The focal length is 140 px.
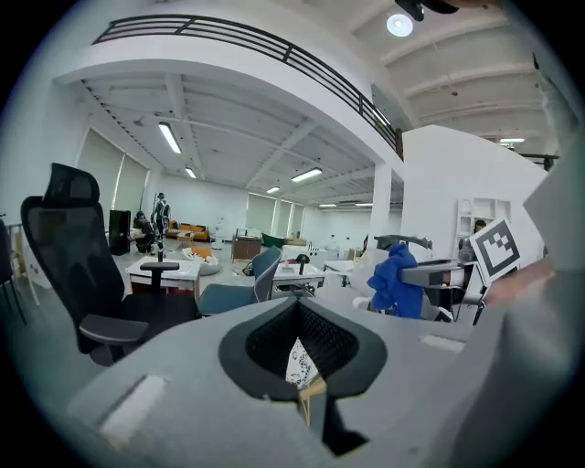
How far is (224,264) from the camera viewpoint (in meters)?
3.239

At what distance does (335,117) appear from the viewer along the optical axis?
1383 mm

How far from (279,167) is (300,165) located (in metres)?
0.669

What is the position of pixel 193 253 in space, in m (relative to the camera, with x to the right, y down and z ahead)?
(-2.186, 0.496, 2.603)

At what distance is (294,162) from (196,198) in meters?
3.940

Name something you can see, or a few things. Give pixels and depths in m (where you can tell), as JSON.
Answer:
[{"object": "cloth", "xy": [395, 279], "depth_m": 0.197}, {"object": "cushion", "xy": [299, 363]}]

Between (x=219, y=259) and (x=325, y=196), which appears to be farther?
(x=325, y=196)

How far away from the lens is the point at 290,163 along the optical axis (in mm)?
3381

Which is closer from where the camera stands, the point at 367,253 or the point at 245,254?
the point at 367,253

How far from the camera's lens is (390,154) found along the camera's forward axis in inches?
84.82

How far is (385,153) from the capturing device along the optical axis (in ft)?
6.694

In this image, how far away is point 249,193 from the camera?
207.95 inches

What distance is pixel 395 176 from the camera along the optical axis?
2.469 metres

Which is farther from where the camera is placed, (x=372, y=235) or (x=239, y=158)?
(x=239, y=158)

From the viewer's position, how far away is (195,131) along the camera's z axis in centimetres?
208.2

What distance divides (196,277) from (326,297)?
108.8cm

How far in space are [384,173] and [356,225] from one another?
3.074 m

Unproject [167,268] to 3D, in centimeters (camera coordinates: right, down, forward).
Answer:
(-72.6, 21.6, 61.9)
